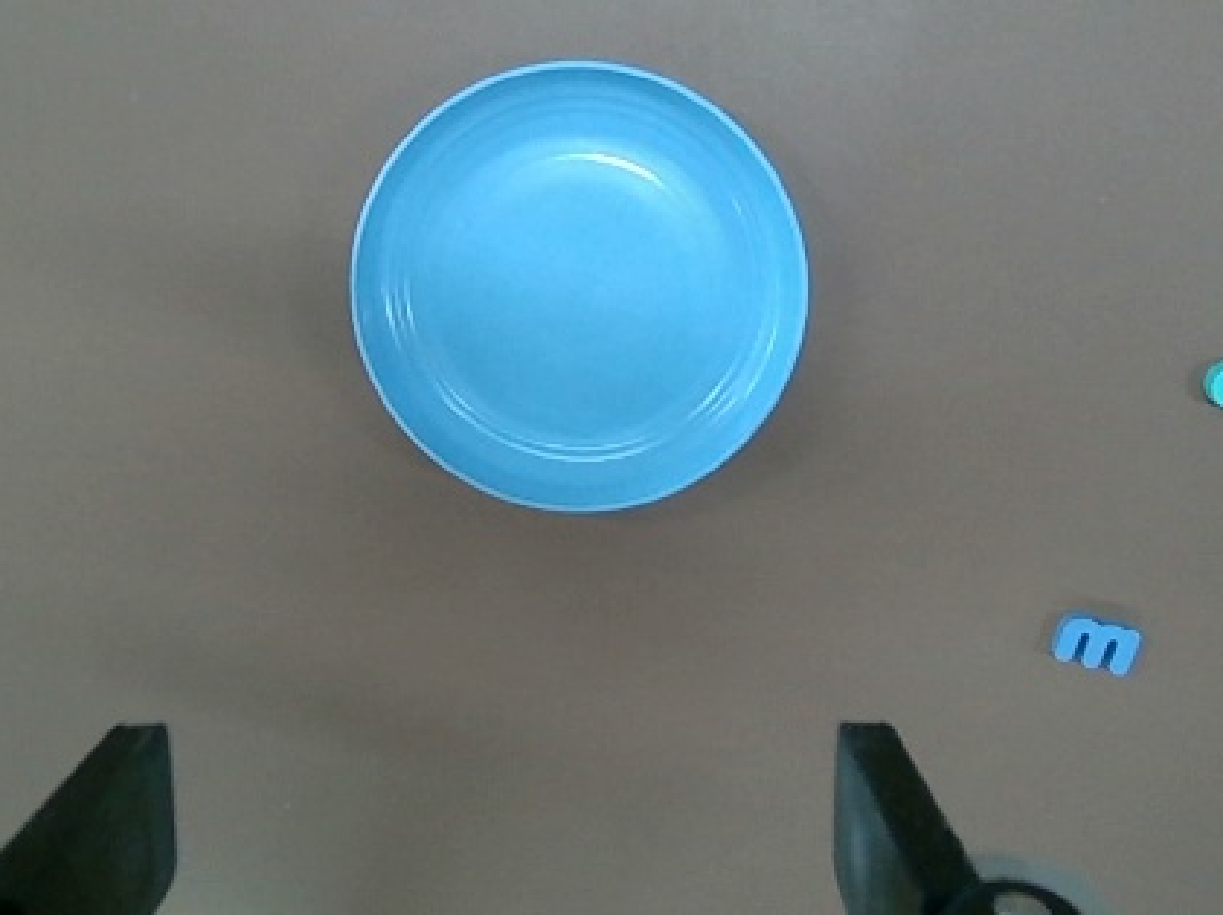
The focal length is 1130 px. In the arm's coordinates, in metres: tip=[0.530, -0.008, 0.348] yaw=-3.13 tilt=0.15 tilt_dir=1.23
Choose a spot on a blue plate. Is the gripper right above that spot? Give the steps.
Blue plate: at (579, 265)
Where the gripper would land: (595, 286)
Offset right in the image ~ -0.008 m
Offset up in the image ~ 0.010 m
Image right, in the arm's axes = (cos(yaw), sin(yaw)) = (cos(-3.13), sin(-3.13)) = (-1.000, -0.012)
Image up, in the arm's axes = (-sin(yaw), cos(yaw)) = (0.012, -1.000)
Move = offset right * image right + offset up * image up = -0.008 * (-1.000, -0.012) + 0.010 * (0.012, -1.000) = (0.008, -0.010) m
Goal = tip + move = (0.530, -0.008) + (0.008, -0.010) = (0.538, -0.018) m
Distance to move = sqrt(0.008**2 + (-0.010)**2) = 0.013 m
Lined up (within 0.02 m)? 0.013 < 0.02, so yes
